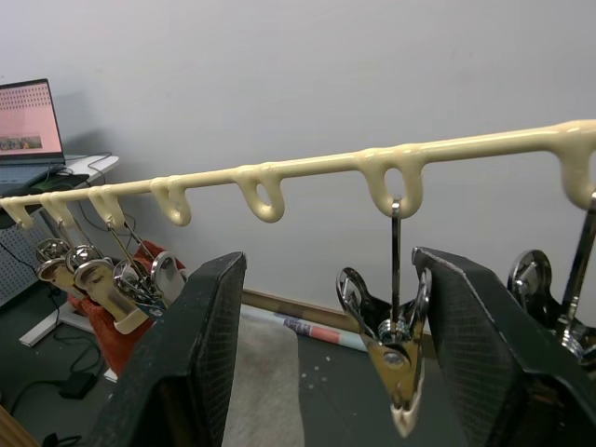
Q: Estimate depth: point <35, 128>. Roughly is fine.
A: 101 centimetres
Q: Who's closer to the camera, point <24, 151> or the free clip located at <397, 349>?
A: the free clip located at <397, 349>
Q: Measure the straight-line distance from point <424, 263> to point <60, 143>. Roughly is fine.
A: 117 centimetres
